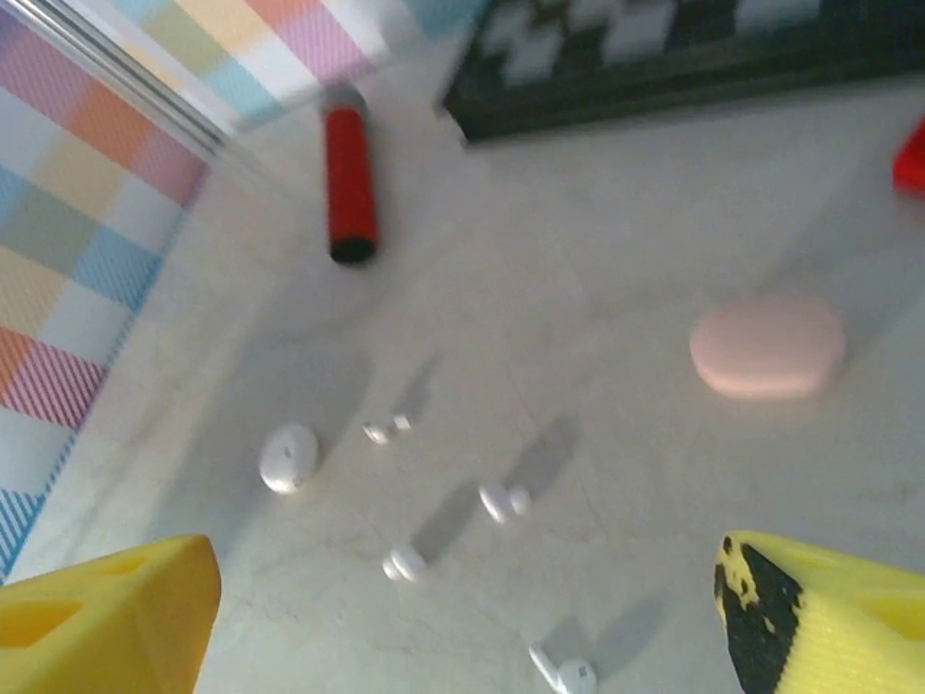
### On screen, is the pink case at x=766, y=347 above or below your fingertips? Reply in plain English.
In the picture, the pink case at x=766, y=347 is above the fingertips.

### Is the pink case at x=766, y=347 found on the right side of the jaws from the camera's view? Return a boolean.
true

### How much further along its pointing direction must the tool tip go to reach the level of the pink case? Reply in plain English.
Looks like 5.8 inches.

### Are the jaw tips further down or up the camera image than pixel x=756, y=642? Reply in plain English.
In the camera image, the jaw tips appear further up.

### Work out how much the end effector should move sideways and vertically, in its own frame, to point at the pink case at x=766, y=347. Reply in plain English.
Shift 5.1 inches right and 1.3 inches down.

